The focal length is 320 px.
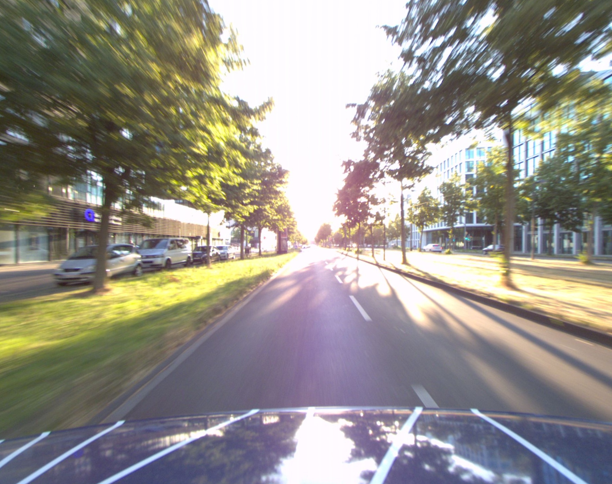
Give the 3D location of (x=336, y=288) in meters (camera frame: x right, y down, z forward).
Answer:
(1.09, 1.69, 11.29)

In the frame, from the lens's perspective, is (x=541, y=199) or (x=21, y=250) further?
(x=541, y=199)

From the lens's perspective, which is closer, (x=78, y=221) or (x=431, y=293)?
(x=431, y=293)

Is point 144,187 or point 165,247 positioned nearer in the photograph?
point 144,187

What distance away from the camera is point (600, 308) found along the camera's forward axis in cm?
690

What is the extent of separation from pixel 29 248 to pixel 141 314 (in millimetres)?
21588

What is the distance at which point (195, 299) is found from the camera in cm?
882

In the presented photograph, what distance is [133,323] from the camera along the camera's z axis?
252 inches

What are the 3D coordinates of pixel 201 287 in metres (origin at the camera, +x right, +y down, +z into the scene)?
(-3.74, 1.63, 11.45)

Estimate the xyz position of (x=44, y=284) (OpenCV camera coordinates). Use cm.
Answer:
(-1108, 181, 1364)

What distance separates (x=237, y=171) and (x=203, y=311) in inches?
164

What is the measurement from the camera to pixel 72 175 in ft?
29.8

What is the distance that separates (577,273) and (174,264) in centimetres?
2032

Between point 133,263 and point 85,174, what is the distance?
7.35 metres

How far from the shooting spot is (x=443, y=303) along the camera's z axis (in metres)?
8.21

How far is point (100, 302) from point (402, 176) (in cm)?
1475

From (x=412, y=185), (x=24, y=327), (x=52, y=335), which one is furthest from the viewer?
(x=412, y=185)

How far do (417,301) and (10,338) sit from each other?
8726mm

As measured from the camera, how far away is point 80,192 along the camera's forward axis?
27.2 m

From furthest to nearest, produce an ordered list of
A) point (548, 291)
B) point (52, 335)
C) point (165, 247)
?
point (165, 247), point (548, 291), point (52, 335)

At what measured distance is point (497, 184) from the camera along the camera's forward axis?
86.0ft

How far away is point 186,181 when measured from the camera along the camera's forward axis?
10211mm

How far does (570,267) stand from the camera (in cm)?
1801
